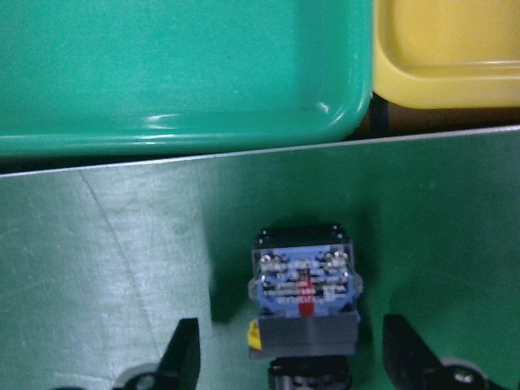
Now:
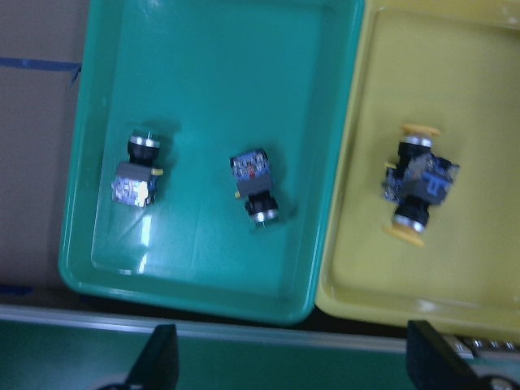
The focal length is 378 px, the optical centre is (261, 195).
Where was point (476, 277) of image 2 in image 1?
out of view
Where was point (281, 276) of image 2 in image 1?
[297, 67]
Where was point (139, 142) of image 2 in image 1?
out of view
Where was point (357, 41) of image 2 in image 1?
out of view
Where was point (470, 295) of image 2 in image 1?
out of view
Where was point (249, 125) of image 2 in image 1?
out of view
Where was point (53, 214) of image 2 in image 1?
out of view
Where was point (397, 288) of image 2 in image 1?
out of view
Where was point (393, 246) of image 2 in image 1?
out of view
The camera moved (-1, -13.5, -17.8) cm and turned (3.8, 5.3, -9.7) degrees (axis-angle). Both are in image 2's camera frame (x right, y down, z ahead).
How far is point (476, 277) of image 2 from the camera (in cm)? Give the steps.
Match in image 1: out of view, so can't triangulate
Depth by eye ≈ 38.7 cm
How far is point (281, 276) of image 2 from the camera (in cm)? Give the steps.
Match in image 1: (297, 67)
Lens distortion: small
Without the rotation = (297, 67) rotated by (-3.8, -5.3, 9.7) degrees = (280, 100)
Shift in y = 100 - 276 = -176 px
Pixels from centre = 100 - 195 = -95 px
Depth = (focal length · move down - pixels from centre · move ahead) / shift = (378 · (-13.5) - (-95) · (-17.8)) / (-176) = (-5103 - 1691) / (-176) = -6794 / (-176) = 38.6 cm
